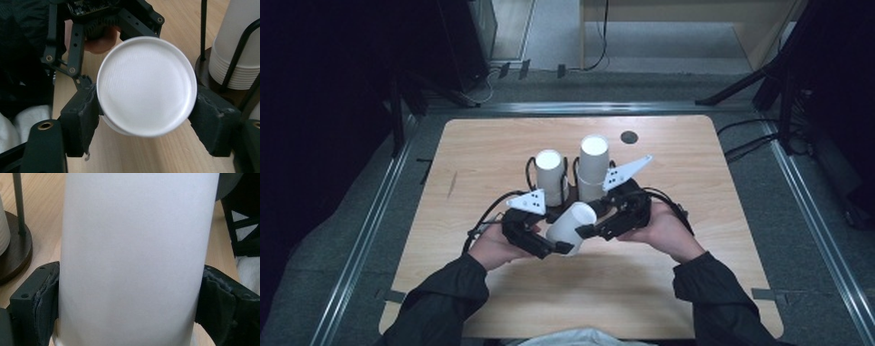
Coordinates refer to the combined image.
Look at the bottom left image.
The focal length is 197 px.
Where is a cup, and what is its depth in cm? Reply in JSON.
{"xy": [134, 263], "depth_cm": 6.5}
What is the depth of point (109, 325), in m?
0.071
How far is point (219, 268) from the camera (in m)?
0.268
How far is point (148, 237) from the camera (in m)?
0.063
